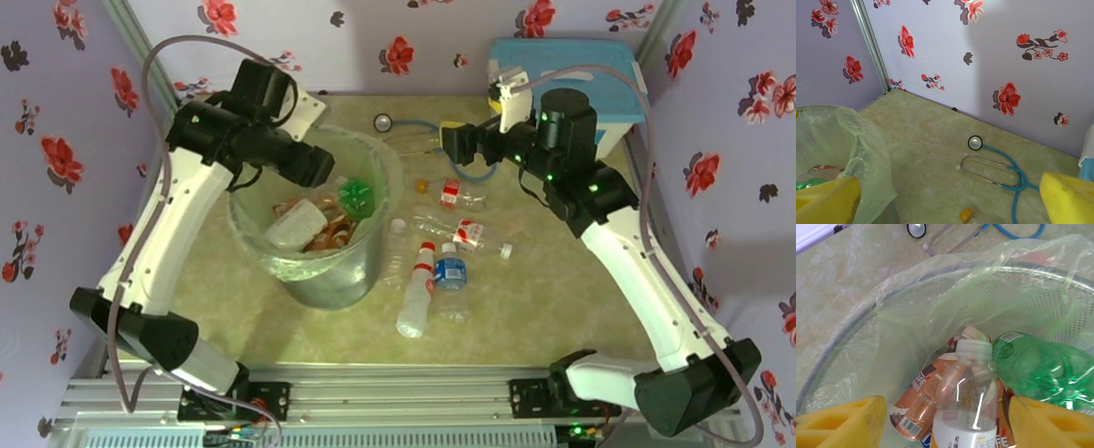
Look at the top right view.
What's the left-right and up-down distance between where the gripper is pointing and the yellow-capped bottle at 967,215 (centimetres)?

right: 4.3, down: 29.6

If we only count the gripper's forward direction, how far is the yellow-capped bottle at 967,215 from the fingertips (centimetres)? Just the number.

19.2

